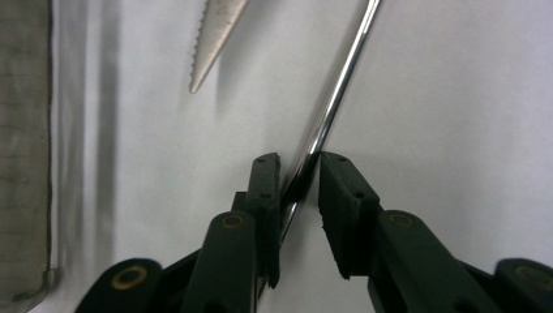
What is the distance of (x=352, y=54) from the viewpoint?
10.7cm

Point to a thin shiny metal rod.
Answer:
[339, 84]

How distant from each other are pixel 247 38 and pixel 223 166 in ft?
0.164

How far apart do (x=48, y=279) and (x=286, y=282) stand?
9.6 cm

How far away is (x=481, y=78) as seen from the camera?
4.16 inches

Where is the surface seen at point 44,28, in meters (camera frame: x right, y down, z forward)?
(-0.085, -0.048, 0.104)

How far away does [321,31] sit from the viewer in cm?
10.6

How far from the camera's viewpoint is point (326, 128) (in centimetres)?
10.9

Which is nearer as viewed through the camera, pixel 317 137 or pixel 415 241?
pixel 415 241

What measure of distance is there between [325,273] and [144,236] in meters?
0.075

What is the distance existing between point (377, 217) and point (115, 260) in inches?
4.20

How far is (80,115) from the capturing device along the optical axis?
0.367ft

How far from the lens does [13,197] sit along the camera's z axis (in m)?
0.096

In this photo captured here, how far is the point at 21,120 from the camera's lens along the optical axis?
0.316 feet

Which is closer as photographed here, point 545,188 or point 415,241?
point 415,241

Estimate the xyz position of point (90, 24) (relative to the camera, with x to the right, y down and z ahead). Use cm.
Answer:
(-7.2, -5.2, 10.9)

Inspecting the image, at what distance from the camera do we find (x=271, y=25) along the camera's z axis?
0.107 meters
